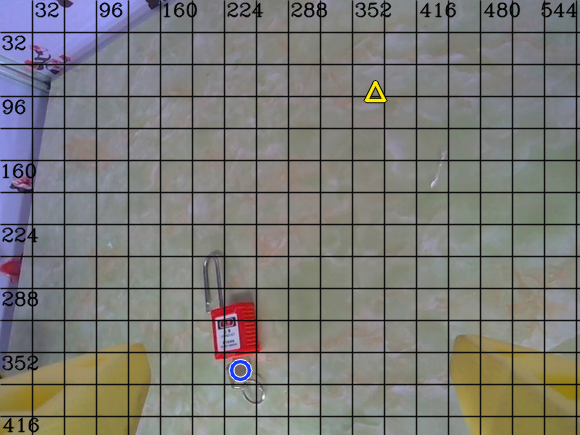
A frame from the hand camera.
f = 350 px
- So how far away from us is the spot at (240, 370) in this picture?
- Somewhere near 313 mm.
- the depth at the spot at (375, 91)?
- About 293 mm.
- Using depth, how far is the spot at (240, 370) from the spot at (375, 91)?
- ~267 mm
